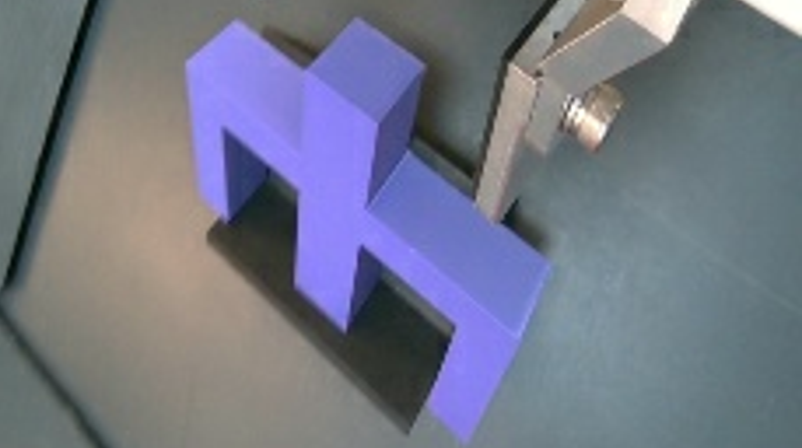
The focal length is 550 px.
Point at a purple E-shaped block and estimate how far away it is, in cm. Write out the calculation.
Pixel: (337, 131)
Edges: (217, 38), (519, 330)
Apparent span = √((519 - 217)² + (330 - 38)²) = 420 px
Actual span ≈ 15.3 cm
Distance from the camera = focal length · actual span / apparent span = 550 · 15.3 / 420 = 20.0 cm
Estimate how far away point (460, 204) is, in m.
0.206
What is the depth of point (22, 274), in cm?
37.6
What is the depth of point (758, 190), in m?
0.214
